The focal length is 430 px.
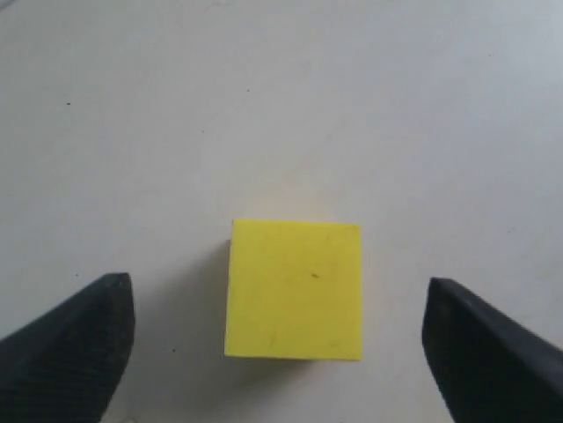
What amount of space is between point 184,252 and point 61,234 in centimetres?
7.2

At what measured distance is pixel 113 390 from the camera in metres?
0.109

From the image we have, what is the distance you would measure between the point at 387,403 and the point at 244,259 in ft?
0.408

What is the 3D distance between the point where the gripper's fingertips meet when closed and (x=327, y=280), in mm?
76

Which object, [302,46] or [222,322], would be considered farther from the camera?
[302,46]

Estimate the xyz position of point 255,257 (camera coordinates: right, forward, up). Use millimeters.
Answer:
(-11, 194, -29)

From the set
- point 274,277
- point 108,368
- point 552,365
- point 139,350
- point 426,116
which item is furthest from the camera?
point 426,116

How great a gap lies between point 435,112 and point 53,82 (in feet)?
0.783

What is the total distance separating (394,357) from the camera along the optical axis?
0.807 feet

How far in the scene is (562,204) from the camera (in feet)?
0.871

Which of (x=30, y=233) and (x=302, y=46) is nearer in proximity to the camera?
(x=30, y=233)

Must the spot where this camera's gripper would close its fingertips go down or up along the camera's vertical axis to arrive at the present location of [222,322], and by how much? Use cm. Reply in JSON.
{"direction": "down", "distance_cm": 4.2}

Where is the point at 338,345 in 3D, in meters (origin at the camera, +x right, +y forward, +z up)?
(0.025, 0.188, -0.066)

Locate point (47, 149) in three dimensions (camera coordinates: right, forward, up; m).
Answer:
(-0.140, 0.262, 0.025)

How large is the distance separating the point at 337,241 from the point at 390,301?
7.8 centimetres

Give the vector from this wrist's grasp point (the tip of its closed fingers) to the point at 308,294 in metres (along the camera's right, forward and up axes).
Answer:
(0.011, 0.072, -0.014)

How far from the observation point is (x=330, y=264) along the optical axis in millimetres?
195

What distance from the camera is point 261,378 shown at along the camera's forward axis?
242 millimetres

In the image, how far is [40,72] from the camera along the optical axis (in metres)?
0.271

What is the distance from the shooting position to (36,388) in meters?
0.074

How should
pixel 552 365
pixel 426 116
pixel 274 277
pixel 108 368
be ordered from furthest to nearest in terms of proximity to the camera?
pixel 426 116 → pixel 274 277 → pixel 108 368 → pixel 552 365

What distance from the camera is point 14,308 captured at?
0.803 feet

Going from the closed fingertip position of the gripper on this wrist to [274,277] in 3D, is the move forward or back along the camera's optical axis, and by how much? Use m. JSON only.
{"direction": "forward", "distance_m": 0.073}

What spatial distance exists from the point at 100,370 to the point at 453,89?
25.6cm

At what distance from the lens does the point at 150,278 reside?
250 mm

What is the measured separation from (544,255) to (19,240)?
30.6 centimetres
